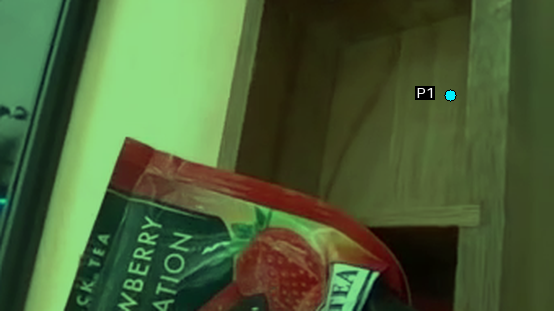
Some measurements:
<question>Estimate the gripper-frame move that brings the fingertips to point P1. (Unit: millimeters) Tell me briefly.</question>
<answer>Shift 45 mm to the right, 36 mm up and 58 mm forward.</answer>
